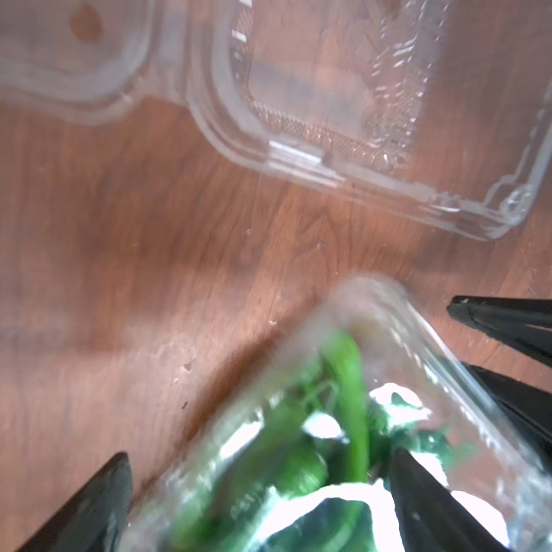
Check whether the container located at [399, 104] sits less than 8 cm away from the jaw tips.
No.
